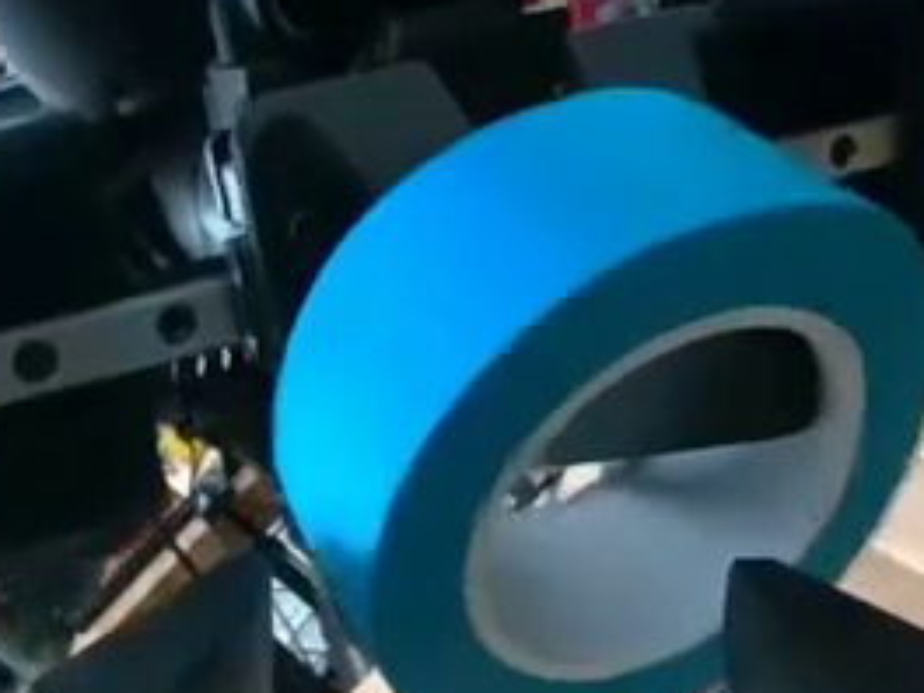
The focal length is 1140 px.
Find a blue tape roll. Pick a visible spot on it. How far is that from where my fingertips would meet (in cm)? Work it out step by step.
Where the fingertips would meet: at (512, 630), depth: about 11.0 cm
Blue tape roll: at (614, 232), depth: about 8.8 cm
Forward = object depth - fingertip depth = 8.8 - 11.0 = -2.2 cm
Right of the fingertips: about 0.6 cm
Down from the fingertips: about -3.5 cm
Total distance = sqrt(forward^2 + right^2 + down^2) = sqrt((-2.2)^2 + 0.6^2 + (-3.5)^2) = 4.2 cm
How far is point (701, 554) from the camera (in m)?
0.12
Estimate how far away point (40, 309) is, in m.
0.16
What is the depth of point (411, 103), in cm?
15.0
